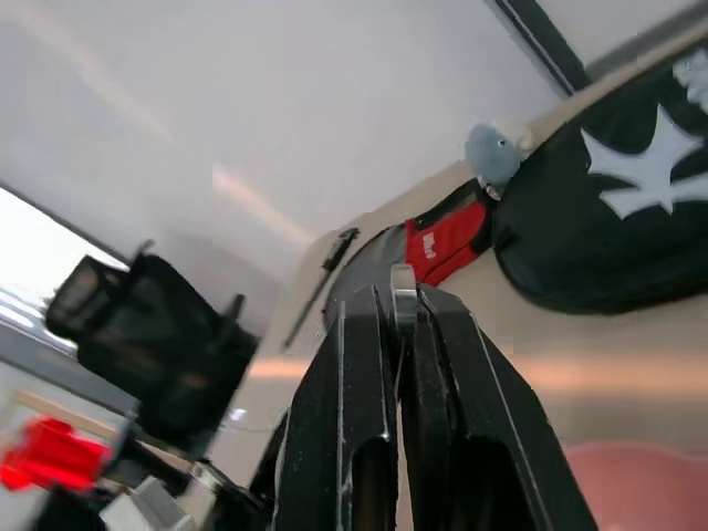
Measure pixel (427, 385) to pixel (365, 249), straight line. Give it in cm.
about 58.2 cm

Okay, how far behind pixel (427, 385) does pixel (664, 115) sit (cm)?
about 25.8 cm

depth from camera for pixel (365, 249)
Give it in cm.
about 64.6 cm

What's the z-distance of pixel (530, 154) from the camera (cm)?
about 43.6 cm

